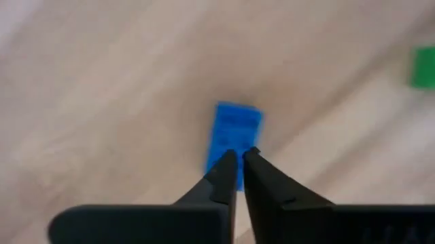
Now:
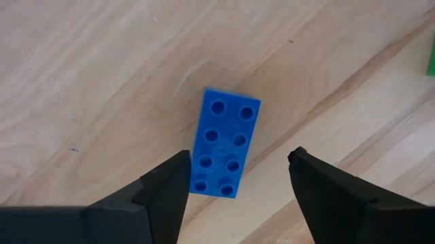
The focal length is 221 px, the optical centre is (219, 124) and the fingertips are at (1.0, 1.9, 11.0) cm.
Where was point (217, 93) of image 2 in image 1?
[227, 106]
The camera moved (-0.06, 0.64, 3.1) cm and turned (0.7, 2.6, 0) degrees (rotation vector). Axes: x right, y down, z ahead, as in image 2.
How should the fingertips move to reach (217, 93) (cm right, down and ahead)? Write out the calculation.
In image 1: (227, 106)
Lens distortion: small
With the camera's turn undone = (227, 106) rotated by (-0.7, -2.6, 0) degrees = (217, 109)
Parallax in y = 109 - 93 = 16 px
Pixels from centre = 109 - 124 = -15 px
Depth = (focal length * move down - pixels from centre * move ahead) / parallax = (221 * 0.64 - (-15) * 3.1) / 16 = (141.44 - (-46.5)) / 16 = 187.94 / 16 = 11.7 cm
Right of the camera = (x - centre x) * depth / focal length = (217 - 219) * 11.7 / 221 = -0.1 cm
Down from the camera = (y - centre y) * depth / focal length = (93 - 124) * 11.7 / 221 = -1.6 cm
Offset = (right, down, depth) - fingertips = (-0.1, -1.6, 11.7) - (1.0, 1.9, 11.0) = (-1.1, -3.5, 0.7) cm
Is that point where the fingertips would close? no
